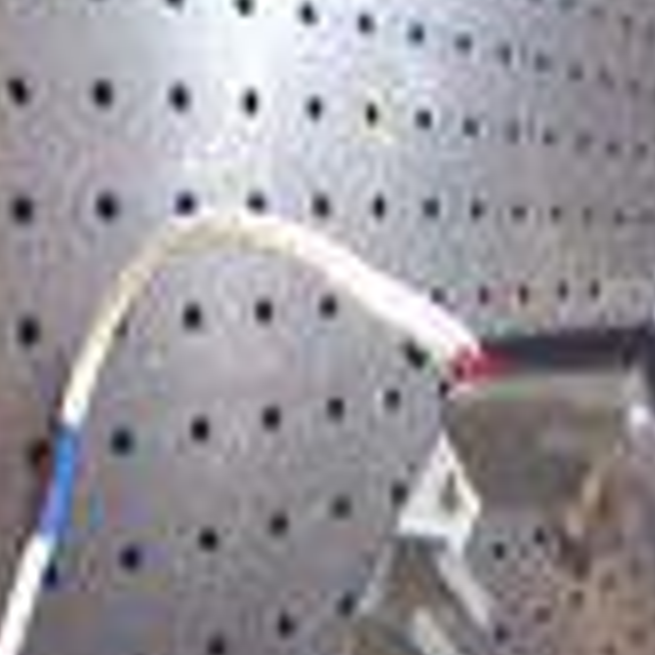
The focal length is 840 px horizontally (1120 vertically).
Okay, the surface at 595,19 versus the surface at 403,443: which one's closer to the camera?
The surface at 403,443

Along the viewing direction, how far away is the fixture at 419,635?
Roughly 25.4 centimetres

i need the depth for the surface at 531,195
Roughly 34.2 centimetres

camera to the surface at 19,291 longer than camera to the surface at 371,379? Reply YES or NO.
NO

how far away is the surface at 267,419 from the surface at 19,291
Roughly 8.8 centimetres

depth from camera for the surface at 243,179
Roughly 25.8 centimetres

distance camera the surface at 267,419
Roughly 26.7 centimetres

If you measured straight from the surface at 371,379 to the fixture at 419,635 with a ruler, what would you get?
Roughly 6.8 centimetres

